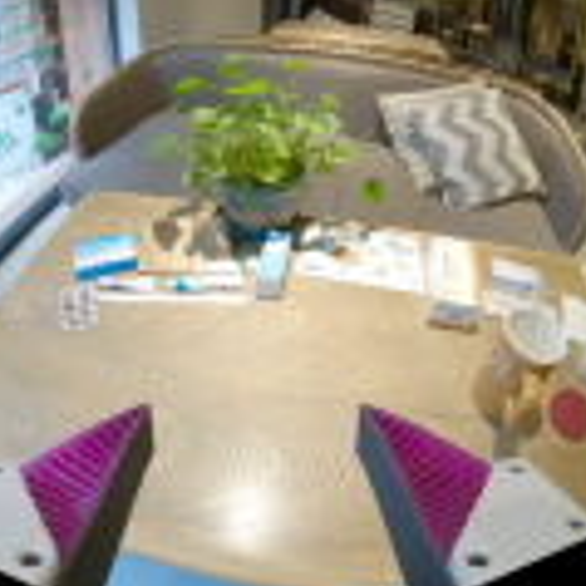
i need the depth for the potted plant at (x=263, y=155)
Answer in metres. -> Around 0.615 metres.
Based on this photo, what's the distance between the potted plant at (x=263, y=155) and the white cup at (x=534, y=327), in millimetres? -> It's about 451 millimetres.
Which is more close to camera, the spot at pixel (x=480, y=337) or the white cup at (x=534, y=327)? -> the white cup at (x=534, y=327)
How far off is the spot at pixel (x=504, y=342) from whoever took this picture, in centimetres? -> I'd estimate 44.9 centimetres.
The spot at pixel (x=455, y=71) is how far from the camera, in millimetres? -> Around 1419 millimetres.
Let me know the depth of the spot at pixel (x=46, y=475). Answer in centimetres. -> It's 9.1 centimetres away.
